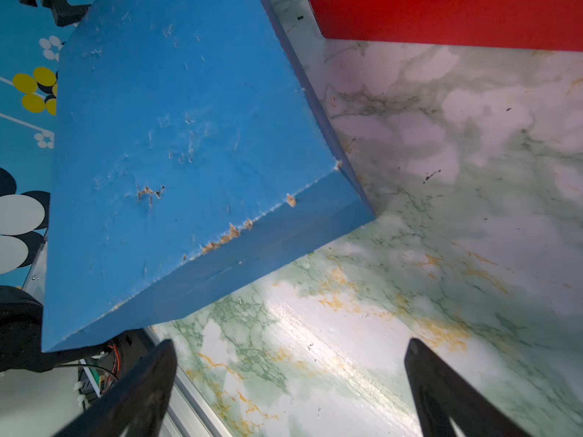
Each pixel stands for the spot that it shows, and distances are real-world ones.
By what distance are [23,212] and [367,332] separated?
2.066 feet

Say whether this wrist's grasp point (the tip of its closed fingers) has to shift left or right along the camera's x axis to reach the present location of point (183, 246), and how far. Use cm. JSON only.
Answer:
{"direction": "left", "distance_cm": 5.5}

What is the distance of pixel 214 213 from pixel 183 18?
0.149 m

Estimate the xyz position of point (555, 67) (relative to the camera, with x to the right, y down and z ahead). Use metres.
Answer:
(0.191, -0.103, 0.180)

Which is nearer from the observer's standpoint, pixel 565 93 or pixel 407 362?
pixel 407 362

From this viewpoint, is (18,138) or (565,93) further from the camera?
(18,138)

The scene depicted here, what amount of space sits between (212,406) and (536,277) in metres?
0.291

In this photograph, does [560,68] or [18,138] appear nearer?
[560,68]

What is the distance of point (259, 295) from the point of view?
248 mm

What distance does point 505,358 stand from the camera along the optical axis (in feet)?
0.540

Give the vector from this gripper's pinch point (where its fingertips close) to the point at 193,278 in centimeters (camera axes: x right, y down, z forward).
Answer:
(-5.9, -1.4, 5.7)

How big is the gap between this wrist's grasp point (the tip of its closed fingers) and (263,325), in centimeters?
15.4

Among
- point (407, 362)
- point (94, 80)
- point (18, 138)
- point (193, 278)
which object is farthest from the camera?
point (18, 138)

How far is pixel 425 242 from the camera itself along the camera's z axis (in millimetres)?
196

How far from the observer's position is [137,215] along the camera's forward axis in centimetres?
15.0

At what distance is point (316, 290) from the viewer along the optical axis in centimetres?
22.4

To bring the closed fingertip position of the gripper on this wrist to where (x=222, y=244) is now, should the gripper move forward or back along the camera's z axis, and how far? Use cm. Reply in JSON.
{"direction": "forward", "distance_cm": 2.5}

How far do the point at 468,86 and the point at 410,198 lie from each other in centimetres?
9.6

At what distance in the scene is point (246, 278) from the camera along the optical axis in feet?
0.729

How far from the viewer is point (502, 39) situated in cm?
18.8

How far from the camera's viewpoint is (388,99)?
0.227 m

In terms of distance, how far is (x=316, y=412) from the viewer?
206 mm

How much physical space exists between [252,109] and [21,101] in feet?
1.725

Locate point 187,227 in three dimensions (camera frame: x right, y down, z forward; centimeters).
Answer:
(-5.6, 0.4, 12.9)

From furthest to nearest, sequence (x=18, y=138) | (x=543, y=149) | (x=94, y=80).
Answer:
(x=18, y=138)
(x=94, y=80)
(x=543, y=149)

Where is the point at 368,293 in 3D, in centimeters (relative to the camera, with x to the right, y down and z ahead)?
(6.4, 5.8, 20.6)

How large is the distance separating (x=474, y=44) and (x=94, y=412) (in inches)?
11.98
